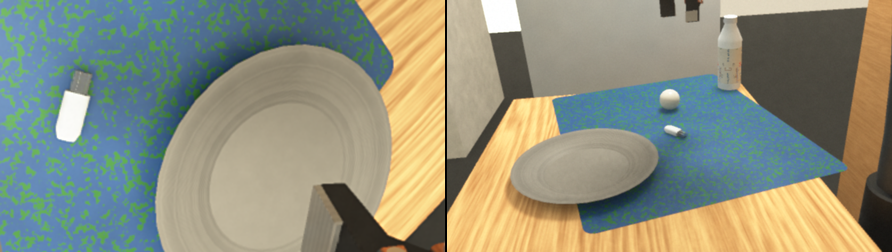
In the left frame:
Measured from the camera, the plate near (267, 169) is 15.3 in away.
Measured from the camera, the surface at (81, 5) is 11.7 in away.
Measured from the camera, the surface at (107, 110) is 12.7 in away.
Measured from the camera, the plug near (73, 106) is 11.8 in away.
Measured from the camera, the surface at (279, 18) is 14.3 in away.
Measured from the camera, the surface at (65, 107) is 11.8 in away.
